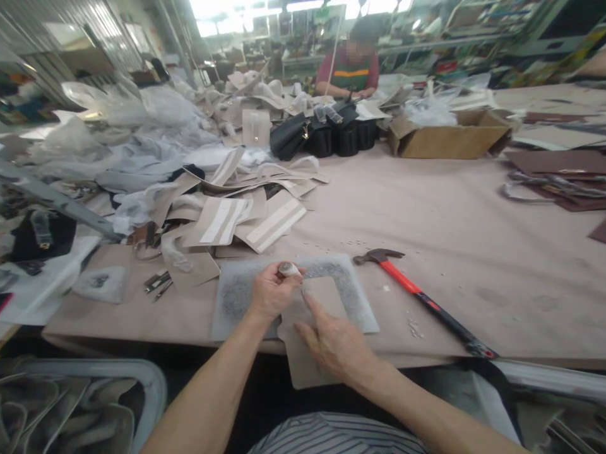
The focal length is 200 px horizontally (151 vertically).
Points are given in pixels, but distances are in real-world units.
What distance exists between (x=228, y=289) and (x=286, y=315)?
5.51 inches

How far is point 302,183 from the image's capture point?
0.661m

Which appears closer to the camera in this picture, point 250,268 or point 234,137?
point 250,268

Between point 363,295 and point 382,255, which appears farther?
point 382,255

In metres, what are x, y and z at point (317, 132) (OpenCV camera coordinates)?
(0.050, -0.494, 0.806)

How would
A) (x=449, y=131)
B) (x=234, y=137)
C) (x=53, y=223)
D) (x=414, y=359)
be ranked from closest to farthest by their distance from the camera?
1. (x=414, y=359)
2. (x=53, y=223)
3. (x=449, y=131)
4. (x=234, y=137)

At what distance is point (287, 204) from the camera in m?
0.562

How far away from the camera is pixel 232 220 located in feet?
1.568

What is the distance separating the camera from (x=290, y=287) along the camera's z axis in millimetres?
340

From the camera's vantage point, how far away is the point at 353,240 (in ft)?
1.804

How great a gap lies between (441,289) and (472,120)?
957 millimetres

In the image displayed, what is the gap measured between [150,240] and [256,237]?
1.076 ft

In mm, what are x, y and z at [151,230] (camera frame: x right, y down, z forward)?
(-462, 16, 546)

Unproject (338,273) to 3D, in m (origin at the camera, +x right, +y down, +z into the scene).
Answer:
(0.073, 0.134, 0.450)

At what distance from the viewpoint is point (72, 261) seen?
16.71 inches

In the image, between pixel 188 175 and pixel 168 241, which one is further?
pixel 188 175

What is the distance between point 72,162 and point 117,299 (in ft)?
2.651

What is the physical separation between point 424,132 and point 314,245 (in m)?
0.656

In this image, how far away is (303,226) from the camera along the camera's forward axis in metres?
0.584

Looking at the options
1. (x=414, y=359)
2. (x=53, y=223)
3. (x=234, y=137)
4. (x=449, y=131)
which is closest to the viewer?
(x=414, y=359)

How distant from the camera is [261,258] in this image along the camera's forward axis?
19.07 inches

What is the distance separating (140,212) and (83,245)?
0.185 meters

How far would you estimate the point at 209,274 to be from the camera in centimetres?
43.0
